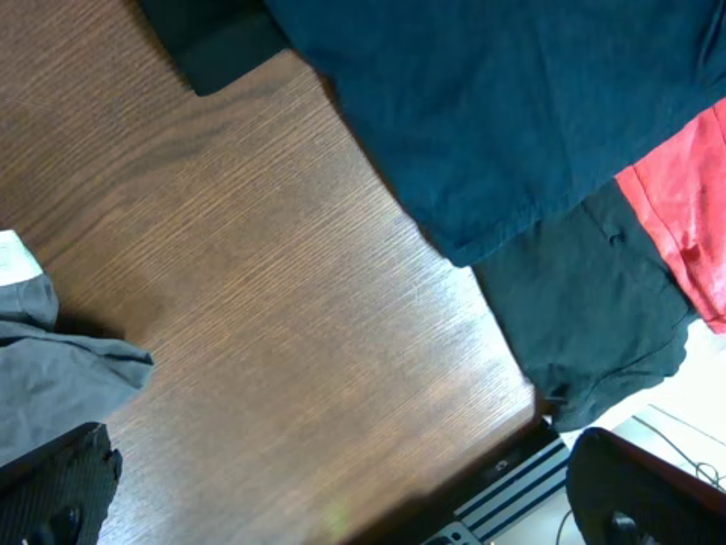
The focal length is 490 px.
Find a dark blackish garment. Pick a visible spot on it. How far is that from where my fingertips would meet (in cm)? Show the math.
Where the fingertips would meet: pixel (339, 451), depth ~ 9.5 cm
Dark blackish garment: pixel (584, 297), depth ~ 33.5 cm
Forward = object depth - fingertip depth = 33.5 - 9.5 = 24.0 cm
Right of the fingertips ~ 16.8 cm
Down from the fingertips ~ -1.7 cm
Total distance = sqrt(forward**2 + right**2 + down**2) = sqrt(24.0**2 + 16.8**2 + (-1.7)**2) = 29.3 cm
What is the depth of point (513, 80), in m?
0.255
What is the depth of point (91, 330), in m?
0.278
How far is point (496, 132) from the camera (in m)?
0.269
